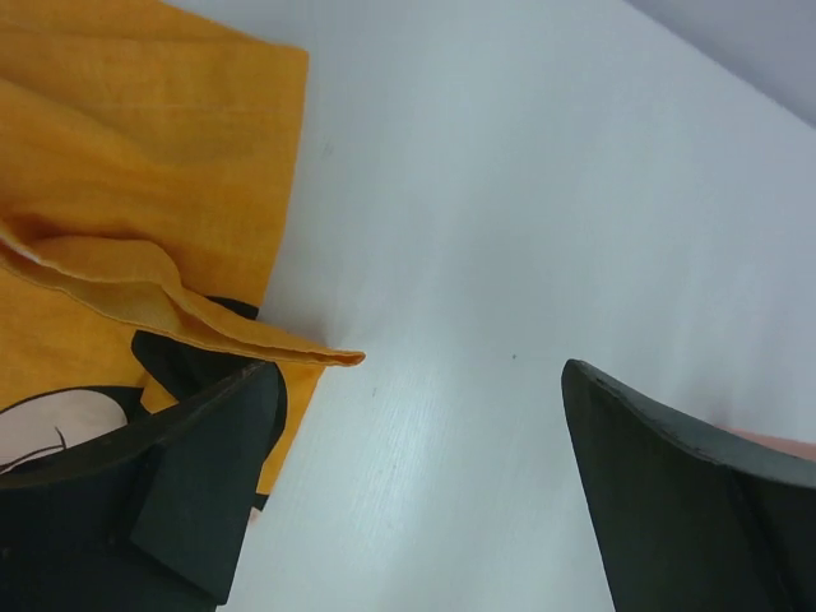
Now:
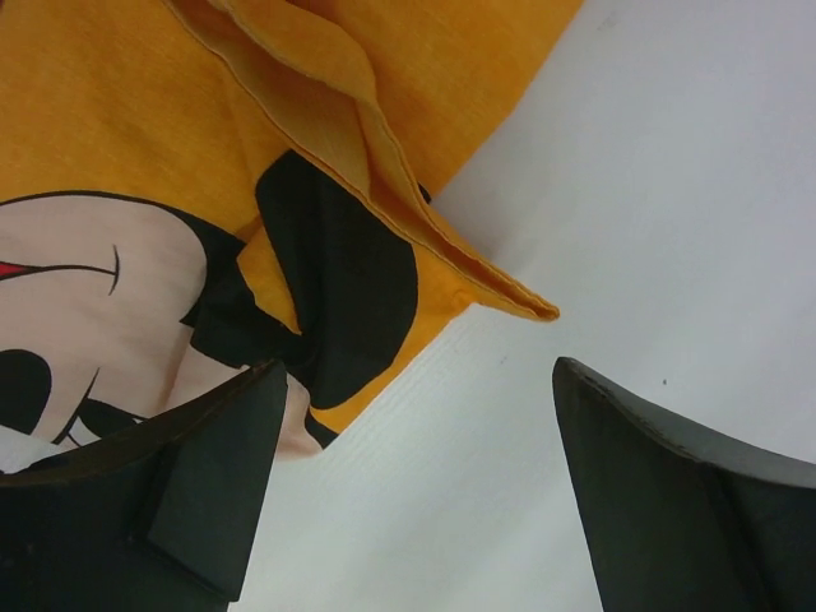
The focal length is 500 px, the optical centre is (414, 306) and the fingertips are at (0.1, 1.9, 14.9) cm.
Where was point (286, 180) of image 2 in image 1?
[149, 340]
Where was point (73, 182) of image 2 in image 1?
[14, 397]
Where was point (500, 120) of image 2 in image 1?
[277, 242]
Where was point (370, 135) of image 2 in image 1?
[170, 294]
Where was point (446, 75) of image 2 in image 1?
[225, 232]
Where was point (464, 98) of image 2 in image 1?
[244, 240]
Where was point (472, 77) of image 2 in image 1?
[243, 225]
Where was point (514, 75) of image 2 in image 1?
[269, 213]
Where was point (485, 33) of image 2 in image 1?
[237, 198]
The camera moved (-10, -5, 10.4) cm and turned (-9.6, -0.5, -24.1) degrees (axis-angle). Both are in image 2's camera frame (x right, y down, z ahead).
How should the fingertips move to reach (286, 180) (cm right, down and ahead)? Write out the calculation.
In image 1: (149, 340)
Lens distortion: small
With the camera's turn undone = (149, 340) rotated by (9.6, 0.5, 24.1) degrees = (176, 146)
Parallax in x = 176 - 286 = -110 px
Pixels from centre = 176 - 414 = -238 px
Depth = (focal length * move right - pixels from centre * move ahead) / parallax = (500 * (-10) - (-238) * 10.4) / (-110) = (-5000 - (-2475.2)) / (-110) = -2524.8 / (-110) = 23.0 cm
Right of the camera = (x - centre x) * depth / focal length = (286 - 414) * 23.0 / 500 = -5.9 cm
Down from the camera = (y - centre y) * depth / focal length = (180 - 306) * 23.0 / 500 = -5.8 cm
Offset = (right, down, depth) - fingertips = (-5.9, -5.8, 23.0) - (0.1, 1.9, 14.9) = (-6.0, -7.7, 8.1) cm
Would closing now pinch that exact spot? no
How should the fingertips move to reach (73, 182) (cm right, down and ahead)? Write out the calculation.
In image 1: (14, 397)
Lens distortion: too large to triangulate
Estimated depth ~ 22.0 cm
Right of the camera ~ -15.2 cm
Down from the camera ~ -5.5 cm
Offset = (right, down, depth) - fingertips = (-15.2, -5.5, 22.0) - (0.1, 1.9, 14.9) = (-15.3, -7.4, 7.1) cm
Would closing now pinch that exact spot? no
